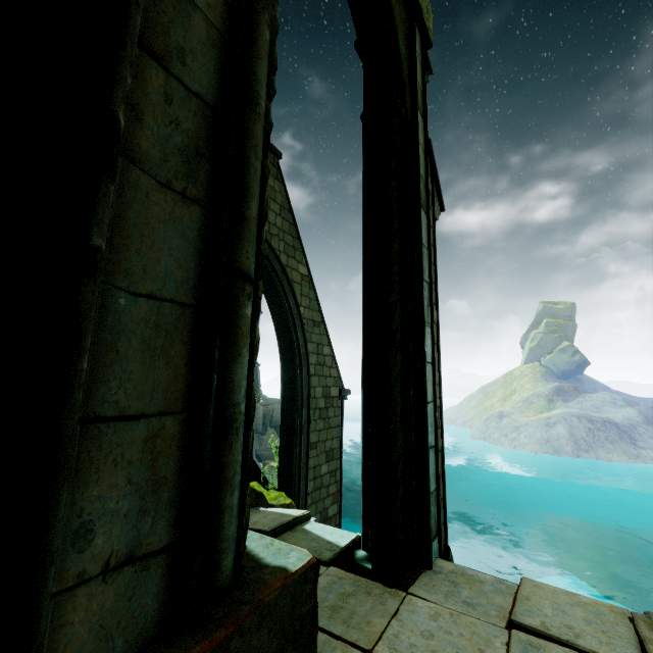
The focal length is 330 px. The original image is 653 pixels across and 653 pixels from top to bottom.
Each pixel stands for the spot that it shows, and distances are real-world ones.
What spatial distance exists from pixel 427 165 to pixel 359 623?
5110mm

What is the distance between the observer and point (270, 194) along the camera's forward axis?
26.1 ft

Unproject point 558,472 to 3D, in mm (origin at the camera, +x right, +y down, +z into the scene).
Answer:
(23994, 15135, 33750)

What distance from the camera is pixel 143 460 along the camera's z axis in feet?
3.31

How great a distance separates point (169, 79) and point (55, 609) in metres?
1.65

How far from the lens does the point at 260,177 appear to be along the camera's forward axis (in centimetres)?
166

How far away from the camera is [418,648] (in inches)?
90.1

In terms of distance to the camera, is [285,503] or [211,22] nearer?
[211,22]

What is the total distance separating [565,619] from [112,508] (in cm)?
348

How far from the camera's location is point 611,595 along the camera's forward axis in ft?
72.6

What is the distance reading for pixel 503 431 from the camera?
42.9 m

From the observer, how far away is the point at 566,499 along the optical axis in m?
30.4

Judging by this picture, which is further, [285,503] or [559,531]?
[559,531]

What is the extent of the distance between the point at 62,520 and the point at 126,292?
63 centimetres

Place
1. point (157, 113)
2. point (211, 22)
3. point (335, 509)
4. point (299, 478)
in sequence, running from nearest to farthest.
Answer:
point (157, 113), point (211, 22), point (299, 478), point (335, 509)

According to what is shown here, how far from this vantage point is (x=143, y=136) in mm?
1088

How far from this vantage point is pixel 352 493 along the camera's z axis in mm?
39000

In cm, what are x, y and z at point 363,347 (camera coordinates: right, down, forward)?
(47, 26, 412)

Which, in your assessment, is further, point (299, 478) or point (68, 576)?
point (299, 478)

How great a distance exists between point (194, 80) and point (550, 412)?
51.8m

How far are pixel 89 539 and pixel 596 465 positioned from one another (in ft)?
149

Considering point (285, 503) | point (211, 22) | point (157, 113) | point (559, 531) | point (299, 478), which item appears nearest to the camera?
point (157, 113)

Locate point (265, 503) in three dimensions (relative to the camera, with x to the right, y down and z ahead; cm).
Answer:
(-95, 277, 511)
